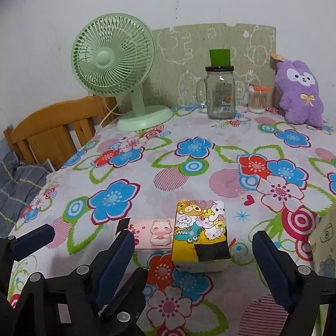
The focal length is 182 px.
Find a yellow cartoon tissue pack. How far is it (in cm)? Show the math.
Position in the image: (200, 233)
Endpoints: (173, 236), (227, 236)
Span in pixels = 227 - 173 = 54 px
True span ≈ 5.0 cm
Depth = focal length * true span / span in pixels = 182 * 5.0 / 54 = 16.9 cm
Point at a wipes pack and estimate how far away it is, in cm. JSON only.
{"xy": [153, 233], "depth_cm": 18.9}
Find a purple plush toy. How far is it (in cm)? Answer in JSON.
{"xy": [302, 92], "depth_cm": 36.9}
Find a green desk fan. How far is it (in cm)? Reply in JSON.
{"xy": [124, 80], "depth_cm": 34.3}
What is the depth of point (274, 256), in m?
0.08
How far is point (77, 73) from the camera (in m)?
0.32
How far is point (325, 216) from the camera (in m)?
0.13
